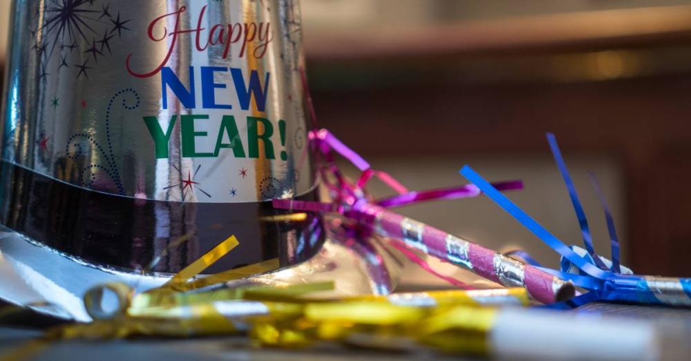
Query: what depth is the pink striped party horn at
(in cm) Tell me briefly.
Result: 48.9cm, roughly.
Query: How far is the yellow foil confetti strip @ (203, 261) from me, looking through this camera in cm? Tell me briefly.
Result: 45.0cm from the camera.
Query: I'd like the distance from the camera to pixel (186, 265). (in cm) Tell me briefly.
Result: Depth: 45.6cm.
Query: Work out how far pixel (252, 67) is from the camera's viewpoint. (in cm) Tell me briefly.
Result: Maybe 48.1cm.
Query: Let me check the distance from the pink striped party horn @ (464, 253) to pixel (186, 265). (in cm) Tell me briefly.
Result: Close to 13.0cm.
